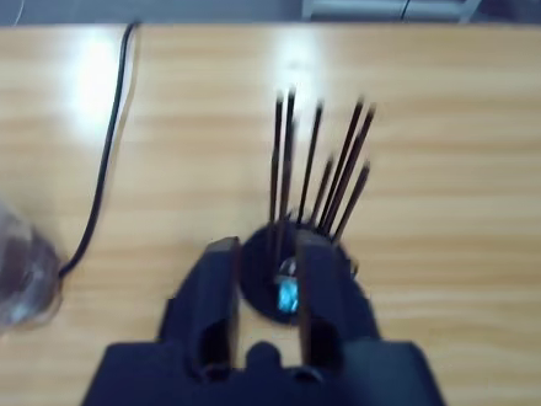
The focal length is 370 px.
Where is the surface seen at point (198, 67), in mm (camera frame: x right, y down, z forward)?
(-90, -168, 484)

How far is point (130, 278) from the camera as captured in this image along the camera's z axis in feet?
1.11

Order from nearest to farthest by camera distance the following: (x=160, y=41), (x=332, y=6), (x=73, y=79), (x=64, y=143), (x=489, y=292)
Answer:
(x=489, y=292) → (x=64, y=143) → (x=73, y=79) → (x=160, y=41) → (x=332, y=6)

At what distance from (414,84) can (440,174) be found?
13.2 centimetres

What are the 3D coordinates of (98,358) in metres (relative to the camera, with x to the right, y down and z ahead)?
(-0.151, 0.135, 0.301)

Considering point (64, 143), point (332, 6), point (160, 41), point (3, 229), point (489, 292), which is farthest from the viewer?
point (332, 6)

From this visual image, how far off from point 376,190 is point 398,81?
164 millimetres

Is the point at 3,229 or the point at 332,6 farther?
the point at 332,6

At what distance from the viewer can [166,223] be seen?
0.37m

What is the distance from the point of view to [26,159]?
0.40 metres

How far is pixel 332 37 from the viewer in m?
0.52

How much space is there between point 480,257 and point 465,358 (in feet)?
0.34

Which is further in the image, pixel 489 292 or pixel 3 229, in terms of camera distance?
pixel 489 292

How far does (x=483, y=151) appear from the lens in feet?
1.42

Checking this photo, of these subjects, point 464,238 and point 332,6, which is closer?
point 464,238

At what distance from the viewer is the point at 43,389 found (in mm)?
286

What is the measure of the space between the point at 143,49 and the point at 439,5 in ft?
5.77

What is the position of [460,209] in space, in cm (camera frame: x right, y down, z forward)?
(20.0, 0.8, 39.3)

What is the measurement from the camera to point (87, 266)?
0.34 meters

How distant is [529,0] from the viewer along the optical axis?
190.4 centimetres

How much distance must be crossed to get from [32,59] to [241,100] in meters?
0.27

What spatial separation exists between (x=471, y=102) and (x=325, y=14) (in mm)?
1510

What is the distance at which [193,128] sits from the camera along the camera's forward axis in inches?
17.10
